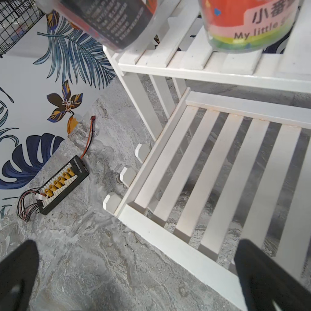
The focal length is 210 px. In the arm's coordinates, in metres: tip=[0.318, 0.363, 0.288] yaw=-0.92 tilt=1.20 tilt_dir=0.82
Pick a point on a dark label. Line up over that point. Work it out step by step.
Dark label: at (108, 10)
Where the gripper would land: (213, 299)
Offset right in the picture ≈ 0.001 m
Offset up in the picture ≈ 0.117 m
Picture right, in the arm's axes = (cos(yaw), sin(yaw)) = (cos(-0.92), sin(-0.92)) = (0.606, -0.796)
Picture up, in the arm's axes = (-sin(yaw), cos(yaw)) = (0.796, 0.606)
Move = offset right * picture right + offset up * picture up = 0.001 * (0.606, -0.796) + 0.117 * (0.796, 0.606) = (0.094, 0.070) m
Target = tip + move = (0.318, 0.363) + (0.094, 0.070) = (0.412, 0.433) m
Distance to move = sqrt(0.094^2 + 0.070^2) = 0.117 m
Already lined up (within 0.02 m)? 0.117 >= 0.02, so no
